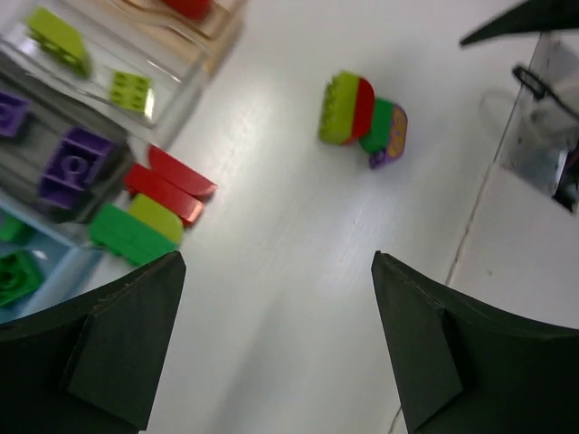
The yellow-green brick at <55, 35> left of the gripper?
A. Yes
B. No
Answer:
A
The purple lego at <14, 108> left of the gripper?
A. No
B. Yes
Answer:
B
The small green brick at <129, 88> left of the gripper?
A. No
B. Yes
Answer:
B
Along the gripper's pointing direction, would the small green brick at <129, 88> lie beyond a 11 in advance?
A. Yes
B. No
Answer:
B
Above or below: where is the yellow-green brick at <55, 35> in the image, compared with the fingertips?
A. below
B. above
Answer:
B
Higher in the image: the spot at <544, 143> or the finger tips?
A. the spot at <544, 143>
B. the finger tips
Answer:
A
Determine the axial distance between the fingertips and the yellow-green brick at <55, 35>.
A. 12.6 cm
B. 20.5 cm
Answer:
B
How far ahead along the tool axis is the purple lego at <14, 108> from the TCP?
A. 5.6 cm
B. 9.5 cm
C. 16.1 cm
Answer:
C
